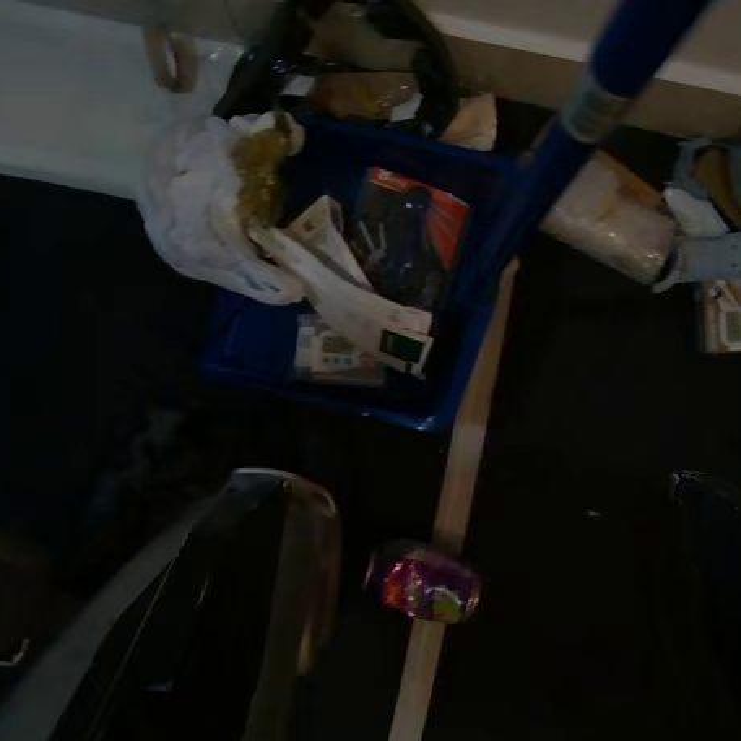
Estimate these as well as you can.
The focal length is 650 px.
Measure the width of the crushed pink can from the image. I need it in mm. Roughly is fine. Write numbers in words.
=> sixty-three millimetres
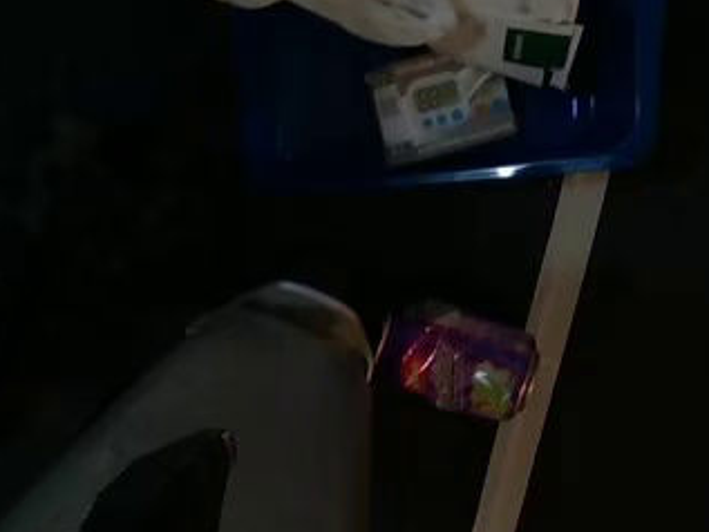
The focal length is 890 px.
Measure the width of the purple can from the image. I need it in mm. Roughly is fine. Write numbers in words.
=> sixty-six millimetres
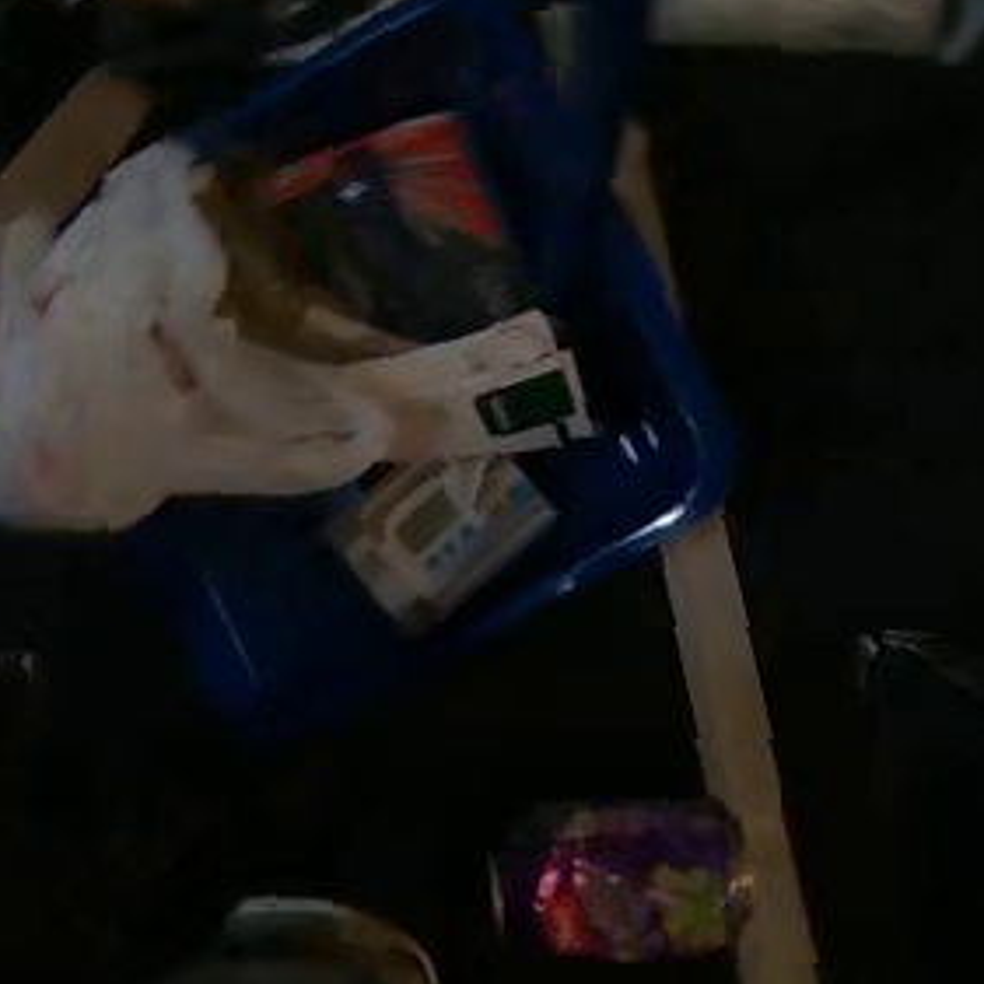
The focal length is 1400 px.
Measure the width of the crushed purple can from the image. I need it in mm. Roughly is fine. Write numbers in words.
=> sixty-four millimetres
